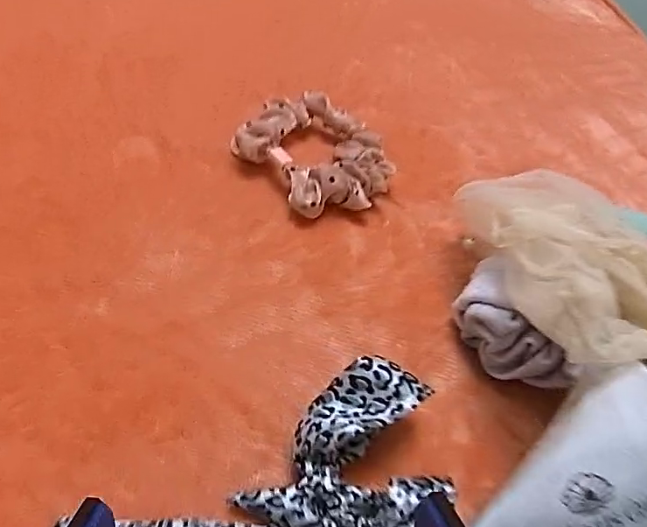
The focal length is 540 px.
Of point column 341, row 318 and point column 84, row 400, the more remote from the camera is point column 341, row 318.
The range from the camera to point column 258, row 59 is 12.1 inches.
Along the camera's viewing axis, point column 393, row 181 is 10.5 inches out.
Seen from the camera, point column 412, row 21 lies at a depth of 15.8 inches.
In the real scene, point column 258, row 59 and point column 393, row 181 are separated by 4.6 inches, point to point.
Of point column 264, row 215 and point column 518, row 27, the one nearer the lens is point column 264, row 215.
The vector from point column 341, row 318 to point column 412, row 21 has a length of 11.8 inches.
